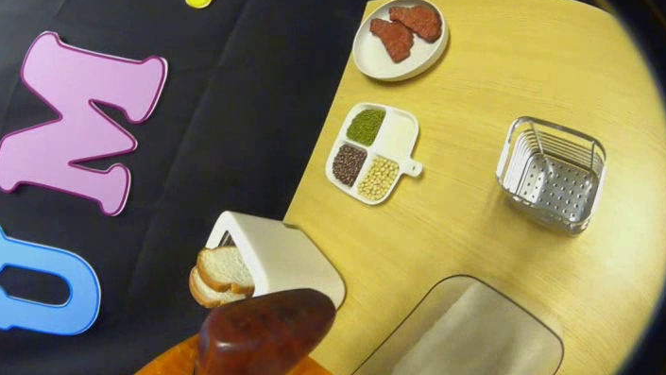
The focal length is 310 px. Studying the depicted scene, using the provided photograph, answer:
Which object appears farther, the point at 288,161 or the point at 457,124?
the point at 288,161

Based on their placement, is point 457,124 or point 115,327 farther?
point 115,327

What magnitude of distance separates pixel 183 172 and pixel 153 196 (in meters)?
0.084

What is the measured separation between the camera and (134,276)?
527 mm

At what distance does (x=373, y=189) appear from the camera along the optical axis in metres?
0.464

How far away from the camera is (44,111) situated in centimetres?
34.9

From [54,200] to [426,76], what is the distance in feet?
2.372

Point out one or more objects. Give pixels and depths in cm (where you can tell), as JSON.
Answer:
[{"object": "white toaster", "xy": [272, 260], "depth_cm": 37.6}, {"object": "clear rice container", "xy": [471, 354]}, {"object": "small plate", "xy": [400, 33], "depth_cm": 46.7}, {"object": "wire holder", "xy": [550, 174]}]

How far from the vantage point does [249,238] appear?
0.409 meters

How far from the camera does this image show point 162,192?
21.10 inches

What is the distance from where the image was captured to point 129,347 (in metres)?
0.531

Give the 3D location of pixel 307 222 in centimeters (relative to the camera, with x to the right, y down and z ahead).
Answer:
(-4.7, 7.5, 56.9)

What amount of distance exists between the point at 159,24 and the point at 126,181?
380mm

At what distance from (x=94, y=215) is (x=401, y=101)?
62.2 centimetres

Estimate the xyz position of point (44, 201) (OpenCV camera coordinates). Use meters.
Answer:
(-0.541, 0.025, 0.380)

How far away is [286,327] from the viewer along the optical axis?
77 millimetres

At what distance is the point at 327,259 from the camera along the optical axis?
1.648 feet

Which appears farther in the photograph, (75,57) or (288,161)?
(288,161)
